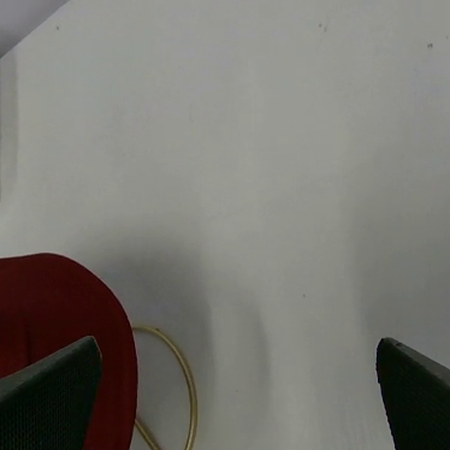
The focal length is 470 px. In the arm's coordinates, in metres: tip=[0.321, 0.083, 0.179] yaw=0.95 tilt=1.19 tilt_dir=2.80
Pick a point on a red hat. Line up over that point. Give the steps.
Red hat: at (10, 312)
Spot straight below the gripper: (396, 366)
Offset right in the image ≈ -0.134 m
Offset up in the image ≈ 0.024 m
Image right, in the arm's axes = (cos(yaw), sin(yaw)) = (cos(0.95), sin(0.95)) = (0.582, 0.813)
Image up, in the arm's axes = (-sin(yaw), cos(yaw)) = (-0.813, 0.582)
Move = offset right × image right + offset up × image up = -0.134 × (0.582, 0.813) + 0.024 × (-0.813, 0.582) = (-0.098, -0.095) m
Goal = tip + move = (0.321, 0.083) + (-0.098, -0.095) = (0.223, -0.012) m
Distance to move = √((-0.098)² + (-0.095)²) = 0.136 m
Lined up before the move (within 0.02 m)? 0.136 ≥ 0.02, so no
